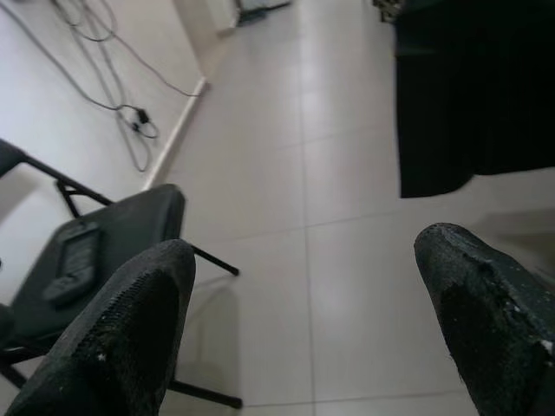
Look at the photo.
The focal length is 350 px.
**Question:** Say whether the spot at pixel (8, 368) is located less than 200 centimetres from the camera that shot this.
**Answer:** yes

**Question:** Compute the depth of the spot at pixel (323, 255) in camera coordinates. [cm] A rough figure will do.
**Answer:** 110 centimetres from the camera.

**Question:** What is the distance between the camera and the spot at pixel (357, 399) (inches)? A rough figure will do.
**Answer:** Approximately 31 inches.

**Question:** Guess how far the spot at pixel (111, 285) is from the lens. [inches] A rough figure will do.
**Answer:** The camera is 3 inches from the spot at pixel (111, 285).

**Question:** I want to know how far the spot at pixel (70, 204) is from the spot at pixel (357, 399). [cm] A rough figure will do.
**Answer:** I get 89 centimetres.

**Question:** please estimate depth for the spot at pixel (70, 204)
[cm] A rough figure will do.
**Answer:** 97 centimetres or so.

